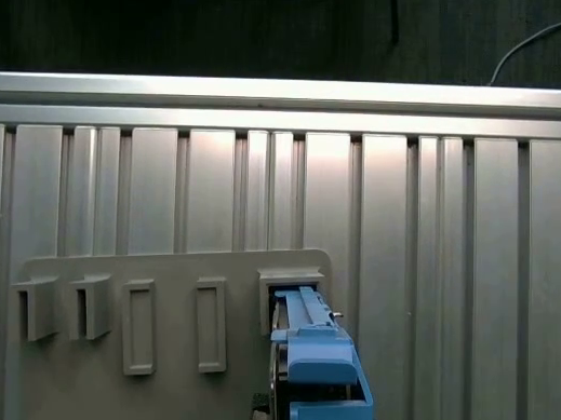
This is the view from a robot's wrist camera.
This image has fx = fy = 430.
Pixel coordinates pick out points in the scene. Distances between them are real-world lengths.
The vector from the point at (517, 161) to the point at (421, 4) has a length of 103.2 cm.
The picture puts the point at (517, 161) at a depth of 29.9 cm.
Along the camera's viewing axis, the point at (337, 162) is 29.5 cm out.
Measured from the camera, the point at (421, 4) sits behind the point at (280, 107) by 86.6 cm.
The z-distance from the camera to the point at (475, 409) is 28.6 cm.
